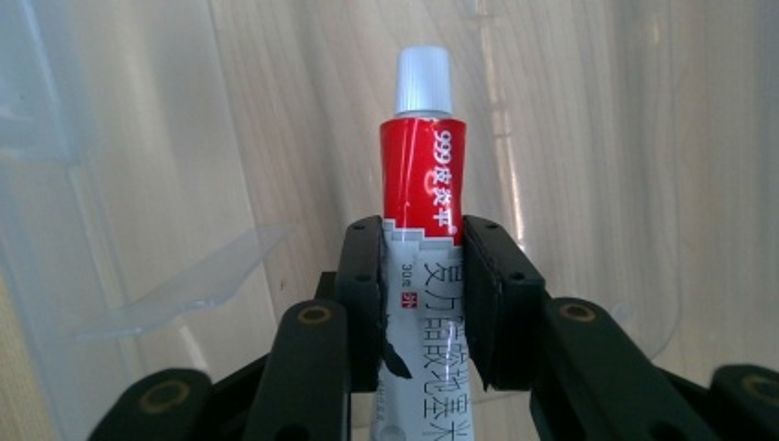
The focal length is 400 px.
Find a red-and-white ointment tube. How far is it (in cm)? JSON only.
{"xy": [423, 394], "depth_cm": 8.4}
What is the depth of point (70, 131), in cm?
14.3
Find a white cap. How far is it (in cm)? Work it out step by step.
Position in the image: (423, 92)
Endpoints: (423, 46), (423, 111)
Size in pixels = 111 - 46 = 65 px
Real size ≈ 1.4 cm
Depth = focal length × real size / size in pixels = 400 × 1.4 / 65 = 8.6 cm
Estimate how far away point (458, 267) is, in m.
0.089
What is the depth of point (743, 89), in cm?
16.3
